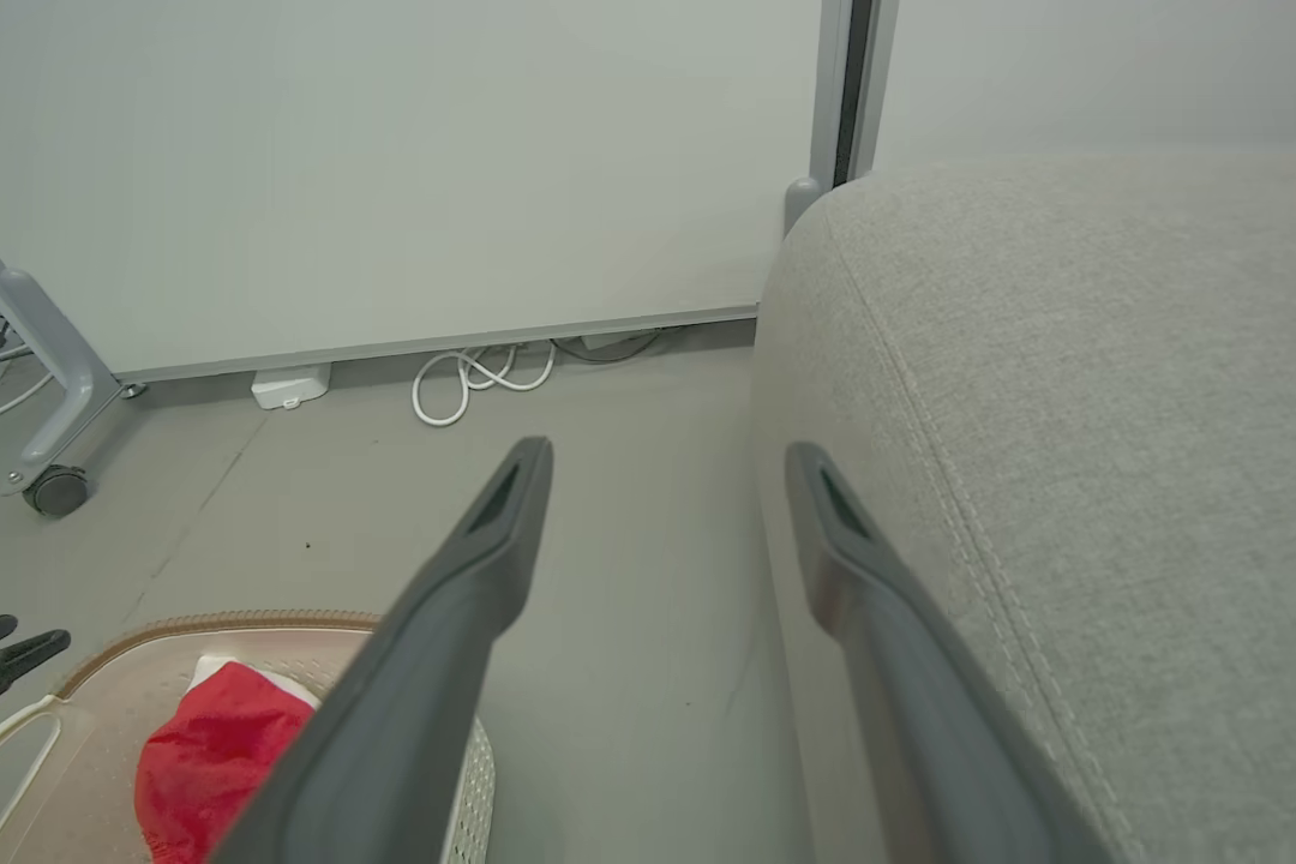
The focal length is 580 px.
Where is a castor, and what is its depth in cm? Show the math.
Position in the image: (54, 491)
Opposite edges: (36, 510), (83, 470)
Size in pixels = √((83 − 36)² + (510 − 470)²) = 62 px
True size ≈ 6.9 cm
Distance = focal length × true size ÷ size in pixels = 580 × 6.9 ÷ 62 = 64.5 cm
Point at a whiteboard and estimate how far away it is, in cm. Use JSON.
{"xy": [391, 179], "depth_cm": 63.5}
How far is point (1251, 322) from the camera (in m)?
0.21
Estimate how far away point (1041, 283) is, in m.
0.25
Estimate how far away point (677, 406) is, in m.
0.76
